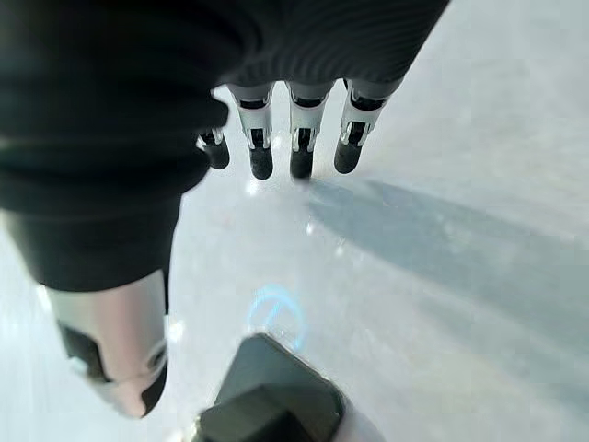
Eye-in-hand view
Q: How far does the spot at (467, 165) lie from the point of view of this shot?
A: The depth is 16.6 cm.
Q: depth of the spot at (480, 259)
A: That's 15.2 cm.
Q: The spot at (423, 382) vs the spot at (287, 375), which is nearer the lens?
A: It's the spot at (423, 382).
Q: Range to the spot at (509, 235)?
A: 14.9 cm from the camera.
Q: The spot at (509, 235) from the spot at (480, 259), distance?
A: Roughly 1.8 cm.
